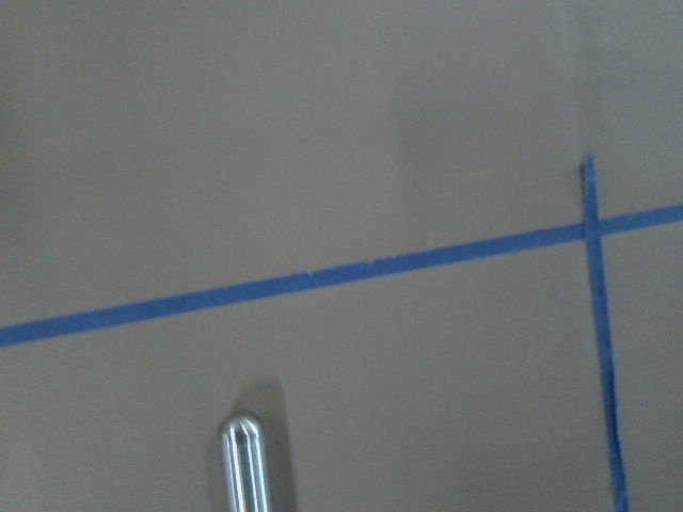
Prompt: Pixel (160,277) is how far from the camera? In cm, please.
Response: Pixel (160,277) sits about 31 cm away.

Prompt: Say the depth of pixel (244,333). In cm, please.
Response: 31 cm from the camera.

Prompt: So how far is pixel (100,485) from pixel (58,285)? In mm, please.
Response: approx 125 mm

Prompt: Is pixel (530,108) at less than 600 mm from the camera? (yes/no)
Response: yes

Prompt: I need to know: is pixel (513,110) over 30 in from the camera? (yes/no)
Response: no

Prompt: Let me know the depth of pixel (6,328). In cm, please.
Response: 30 cm.

